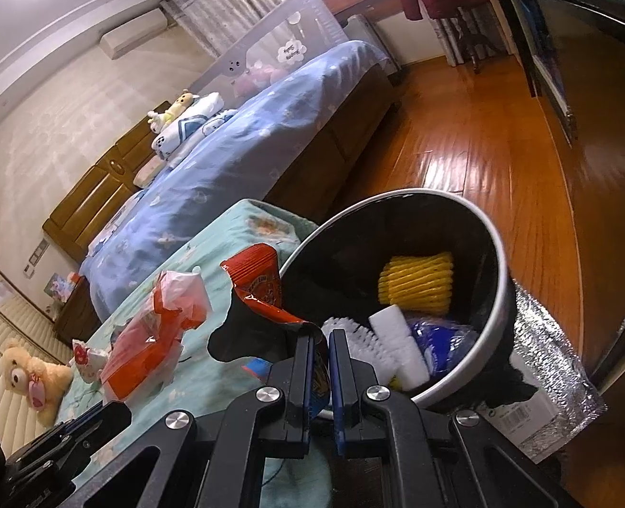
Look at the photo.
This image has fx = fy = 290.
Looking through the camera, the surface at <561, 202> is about 56.7 centimeters away.
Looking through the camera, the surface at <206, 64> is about 263.4 centimeters away.
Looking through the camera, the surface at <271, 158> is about 84.8 centimeters away.
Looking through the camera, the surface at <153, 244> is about 61.8 centimeters away.
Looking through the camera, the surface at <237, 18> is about 200.2 centimeters away.
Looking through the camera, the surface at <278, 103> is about 92.3 centimeters away.
